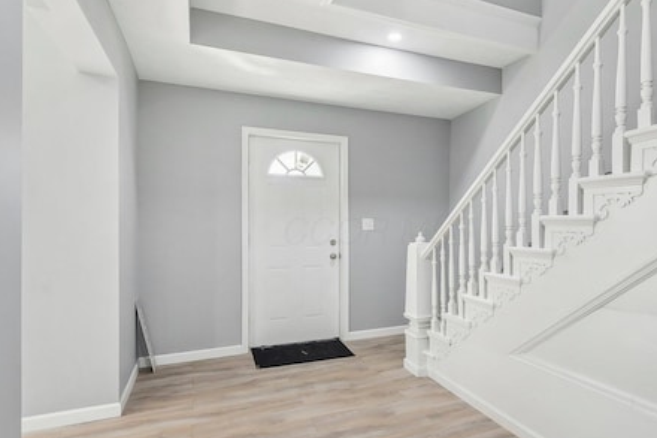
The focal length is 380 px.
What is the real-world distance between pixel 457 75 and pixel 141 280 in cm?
321

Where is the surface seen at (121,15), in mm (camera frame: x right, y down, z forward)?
(-1195, -1197, 2490)

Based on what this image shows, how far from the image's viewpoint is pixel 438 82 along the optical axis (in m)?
3.22

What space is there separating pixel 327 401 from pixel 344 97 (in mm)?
2609

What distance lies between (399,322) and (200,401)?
7.05 feet

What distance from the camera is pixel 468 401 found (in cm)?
244

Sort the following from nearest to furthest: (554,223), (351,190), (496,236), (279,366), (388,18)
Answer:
(554,223) < (496,236) < (388,18) < (279,366) < (351,190)

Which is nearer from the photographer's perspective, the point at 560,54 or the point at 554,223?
the point at 554,223

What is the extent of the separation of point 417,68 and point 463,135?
1.14 meters

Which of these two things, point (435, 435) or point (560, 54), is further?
point (560, 54)

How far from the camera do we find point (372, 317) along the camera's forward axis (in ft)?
13.2

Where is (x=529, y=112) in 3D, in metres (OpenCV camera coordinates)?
(1.12, -0.59, 2.02)

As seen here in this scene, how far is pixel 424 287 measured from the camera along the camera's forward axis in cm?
299

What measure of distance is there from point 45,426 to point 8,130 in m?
2.20

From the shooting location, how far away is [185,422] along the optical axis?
96.9 inches

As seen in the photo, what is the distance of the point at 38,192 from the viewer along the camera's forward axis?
2471 mm

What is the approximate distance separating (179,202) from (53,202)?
3.60 ft

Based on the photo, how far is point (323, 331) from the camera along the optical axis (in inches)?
154

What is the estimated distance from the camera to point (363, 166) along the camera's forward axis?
13.0 ft

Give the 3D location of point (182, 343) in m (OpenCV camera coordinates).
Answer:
(-1.23, 1.09, 3.51)

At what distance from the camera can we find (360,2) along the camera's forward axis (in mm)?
2702

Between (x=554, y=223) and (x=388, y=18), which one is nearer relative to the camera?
(x=554, y=223)

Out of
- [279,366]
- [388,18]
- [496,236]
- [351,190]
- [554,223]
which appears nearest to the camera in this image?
[554,223]
